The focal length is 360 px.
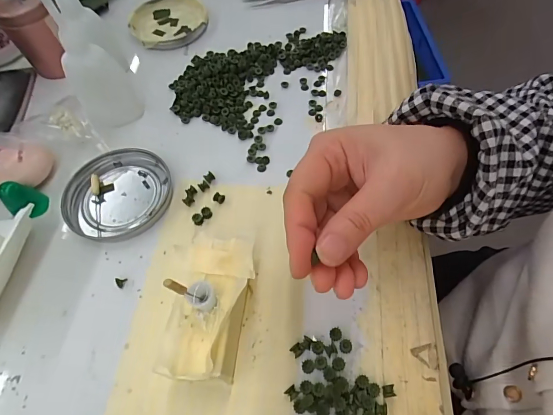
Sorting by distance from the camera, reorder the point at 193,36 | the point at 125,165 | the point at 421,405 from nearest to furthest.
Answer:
the point at 421,405 < the point at 125,165 < the point at 193,36

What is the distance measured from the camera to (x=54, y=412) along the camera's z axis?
225 millimetres

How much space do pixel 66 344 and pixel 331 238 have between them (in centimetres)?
18.7

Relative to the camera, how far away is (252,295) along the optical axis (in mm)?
244

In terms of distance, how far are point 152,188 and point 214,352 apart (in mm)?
148

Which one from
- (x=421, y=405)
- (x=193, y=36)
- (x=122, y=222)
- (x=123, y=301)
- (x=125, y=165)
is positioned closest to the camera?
(x=421, y=405)

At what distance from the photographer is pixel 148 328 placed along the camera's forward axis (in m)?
0.244

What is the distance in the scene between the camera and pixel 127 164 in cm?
31.5

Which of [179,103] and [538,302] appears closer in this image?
[538,302]

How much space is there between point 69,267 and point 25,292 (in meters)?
0.031

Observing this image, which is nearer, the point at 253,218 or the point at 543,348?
the point at 543,348

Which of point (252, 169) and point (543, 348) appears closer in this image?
point (543, 348)

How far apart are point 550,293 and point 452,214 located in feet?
0.243

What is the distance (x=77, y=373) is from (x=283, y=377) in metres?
0.126

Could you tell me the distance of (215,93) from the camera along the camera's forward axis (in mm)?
332

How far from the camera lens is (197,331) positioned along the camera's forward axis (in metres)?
0.208

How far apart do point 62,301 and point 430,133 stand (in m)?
0.263

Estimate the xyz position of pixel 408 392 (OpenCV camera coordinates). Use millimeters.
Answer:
(78, 108, 207)

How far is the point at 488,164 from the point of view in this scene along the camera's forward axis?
19.8 cm

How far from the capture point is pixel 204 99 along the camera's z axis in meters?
0.331

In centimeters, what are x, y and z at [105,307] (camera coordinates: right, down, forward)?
(-11.2, 6.6, 25.3)

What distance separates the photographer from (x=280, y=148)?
30.6 cm

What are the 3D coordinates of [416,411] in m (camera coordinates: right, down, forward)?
(0.080, 0.116, 0.201)
